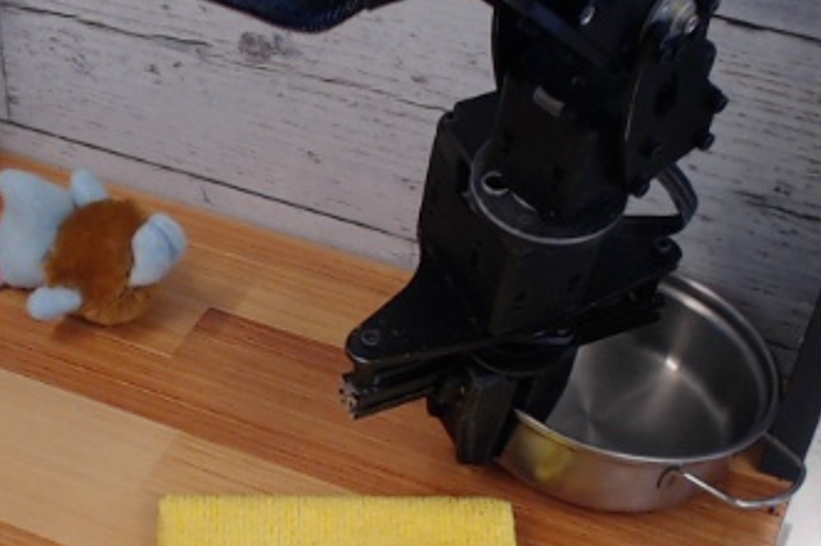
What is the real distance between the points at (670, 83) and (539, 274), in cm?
6.6
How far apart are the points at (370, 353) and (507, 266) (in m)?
0.043
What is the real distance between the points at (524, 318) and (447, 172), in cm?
4.4
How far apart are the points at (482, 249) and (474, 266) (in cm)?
0.9
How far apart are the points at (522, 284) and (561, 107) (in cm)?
5.7
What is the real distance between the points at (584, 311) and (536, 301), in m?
0.021
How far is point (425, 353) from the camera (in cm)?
40.7
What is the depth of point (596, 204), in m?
0.375
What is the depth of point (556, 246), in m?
0.373
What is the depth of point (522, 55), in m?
0.356
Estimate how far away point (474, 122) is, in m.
0.395
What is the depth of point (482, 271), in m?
0.403
